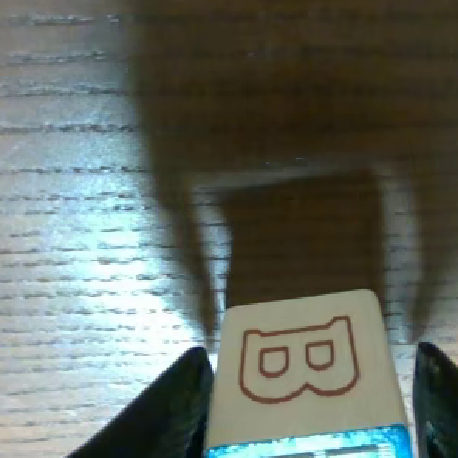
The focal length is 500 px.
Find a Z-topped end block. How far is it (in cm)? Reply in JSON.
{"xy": [305, 420], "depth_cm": 7.3}
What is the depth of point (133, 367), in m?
0.103
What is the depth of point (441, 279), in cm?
9.5
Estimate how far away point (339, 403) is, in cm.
7.5
